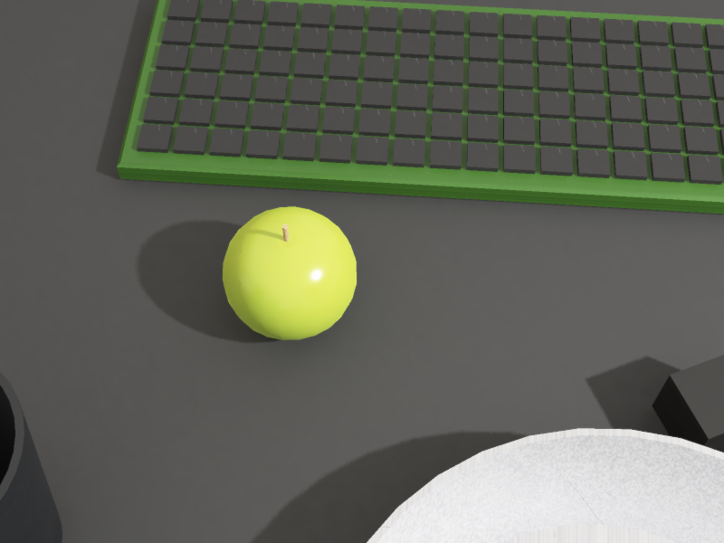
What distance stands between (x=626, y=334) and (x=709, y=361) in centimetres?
5.1

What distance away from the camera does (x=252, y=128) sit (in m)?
0.549

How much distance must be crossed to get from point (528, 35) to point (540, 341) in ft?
0.609

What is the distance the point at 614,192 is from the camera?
0.530 metres

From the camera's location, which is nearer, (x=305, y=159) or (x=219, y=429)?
(x=219, y=429)

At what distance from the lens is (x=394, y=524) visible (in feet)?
1.332

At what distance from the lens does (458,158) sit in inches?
21.10

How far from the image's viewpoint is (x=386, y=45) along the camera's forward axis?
0.578 meters

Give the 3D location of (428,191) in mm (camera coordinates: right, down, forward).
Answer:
(34, -41, 538)

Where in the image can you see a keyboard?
(433, 102)

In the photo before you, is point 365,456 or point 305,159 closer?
point 365,456

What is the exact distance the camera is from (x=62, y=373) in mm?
489

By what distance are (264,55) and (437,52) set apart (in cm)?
9.5

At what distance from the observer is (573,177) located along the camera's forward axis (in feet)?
1.751

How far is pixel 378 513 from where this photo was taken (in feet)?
1.490

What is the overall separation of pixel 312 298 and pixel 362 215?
0.091m

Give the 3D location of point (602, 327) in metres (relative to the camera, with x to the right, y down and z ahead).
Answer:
(0.116, 0.027, 0.504)

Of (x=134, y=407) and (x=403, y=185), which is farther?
(x=403, y=185)
